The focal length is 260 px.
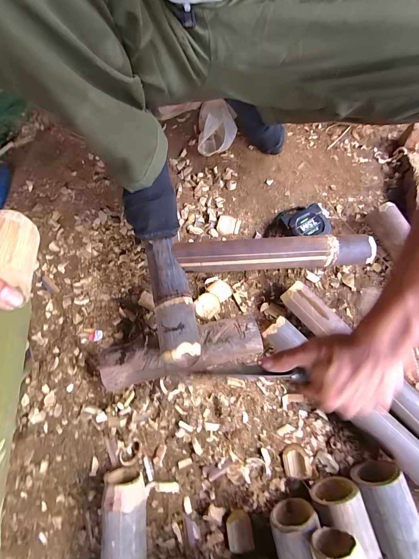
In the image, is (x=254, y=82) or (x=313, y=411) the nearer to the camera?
(x=254, y=82)

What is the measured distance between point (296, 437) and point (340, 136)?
65.3cm

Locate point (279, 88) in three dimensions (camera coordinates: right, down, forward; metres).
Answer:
(0.107, -0.290, 0.397)

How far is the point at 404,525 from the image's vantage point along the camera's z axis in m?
0.372

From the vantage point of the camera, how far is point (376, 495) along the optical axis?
393 millimetres

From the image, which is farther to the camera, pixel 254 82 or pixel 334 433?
pixel 334 433

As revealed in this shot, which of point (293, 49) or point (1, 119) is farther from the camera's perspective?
point (1, 119)

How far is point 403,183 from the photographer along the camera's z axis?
0.575m

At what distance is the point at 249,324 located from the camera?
0.450 meters

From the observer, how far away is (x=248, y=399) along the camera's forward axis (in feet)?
1.569

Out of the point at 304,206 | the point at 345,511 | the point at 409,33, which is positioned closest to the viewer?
the point at 409,33

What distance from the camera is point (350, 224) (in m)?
0.559

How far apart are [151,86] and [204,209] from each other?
254 mm

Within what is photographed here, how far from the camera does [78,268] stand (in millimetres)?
535

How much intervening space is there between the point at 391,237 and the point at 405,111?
22.2 cm

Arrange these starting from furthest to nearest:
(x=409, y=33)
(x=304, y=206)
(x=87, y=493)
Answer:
(x=304, y=206) > (x=87, y=493) > (x=409, y=33)

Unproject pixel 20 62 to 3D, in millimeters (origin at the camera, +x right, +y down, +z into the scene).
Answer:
(-131, -150, 183)

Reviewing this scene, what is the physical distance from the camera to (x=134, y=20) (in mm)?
235

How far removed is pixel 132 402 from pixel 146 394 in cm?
2.6

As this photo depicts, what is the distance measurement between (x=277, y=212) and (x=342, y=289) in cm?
20.7

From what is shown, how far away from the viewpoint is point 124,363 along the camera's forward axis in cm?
44.0

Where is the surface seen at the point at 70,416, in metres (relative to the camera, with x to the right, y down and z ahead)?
(-0.244, 0.239, 0.470)

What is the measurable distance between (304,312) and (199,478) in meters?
0.333
